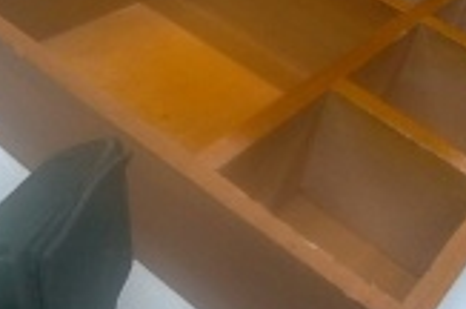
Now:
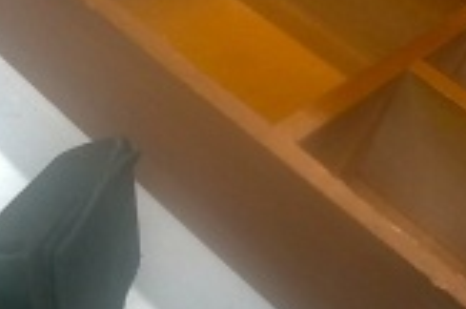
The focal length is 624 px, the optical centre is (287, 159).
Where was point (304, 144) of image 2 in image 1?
[224, 171]
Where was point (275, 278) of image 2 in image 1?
[215, 299]
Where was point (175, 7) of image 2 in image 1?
[119, 40]
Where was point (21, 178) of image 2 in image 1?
out of view
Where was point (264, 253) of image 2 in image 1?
[201, 276]
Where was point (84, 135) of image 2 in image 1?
[30, 174]
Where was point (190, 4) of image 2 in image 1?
[134, 36]
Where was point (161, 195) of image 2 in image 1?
hidden
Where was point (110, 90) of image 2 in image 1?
[46, 130]
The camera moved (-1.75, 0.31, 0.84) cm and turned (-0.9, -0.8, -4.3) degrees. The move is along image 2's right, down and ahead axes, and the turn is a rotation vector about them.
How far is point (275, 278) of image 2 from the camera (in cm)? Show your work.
Match in image 1: (215, 299)
Lens distortion: small
With the camera's turn undone = (215, 299) rotated by (0.9, 0.8, 4.3) degrees = (214, 283)
Disparity in x = 214 - 275 = -61 px
Pixels from centre = 214 - 287 = -73 px
Depth = (focal length * move right - pixels from centre * move ahead) / disparity = (624 * (-1.75) - (-73) * 0.84) / (-61) = (-1092 - (-61.32)) / (-61) = -1030.68 / (-61) = 16.9 cm
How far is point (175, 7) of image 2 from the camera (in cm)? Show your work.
Match in image 1: (119, 40)
Lens distortion: small
With the camera's turn undone = (119, 40) rotated by (0.9, 0.8, 4.3) degrees = (138, 18)
Disparity in x = 138 - 175 = -37 px
Pixels from centre = 138 - 287 = -149 px
Depth = (focal length * move right - pixels from centre * move ahead) / disparity = (624 * (-1.75) - (-149) * 0.84) / (-37) = (-1092 - (-125.16)) / (-37) = -966.84 / (-37) = 26.1 cm
